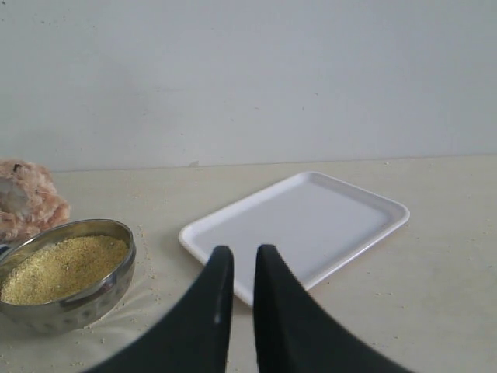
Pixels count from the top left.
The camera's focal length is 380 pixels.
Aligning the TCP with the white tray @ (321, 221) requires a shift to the right.
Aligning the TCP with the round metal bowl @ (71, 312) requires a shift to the left.
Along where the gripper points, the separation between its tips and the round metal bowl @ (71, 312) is 18.1 cm.
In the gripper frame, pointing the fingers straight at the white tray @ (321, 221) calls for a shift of 10.5 cm to the right and 17.2 cm down.
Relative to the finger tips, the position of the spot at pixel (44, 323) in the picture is lower.
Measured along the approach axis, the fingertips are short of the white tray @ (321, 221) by 35.6 cm.
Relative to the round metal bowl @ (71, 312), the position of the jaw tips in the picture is higher.
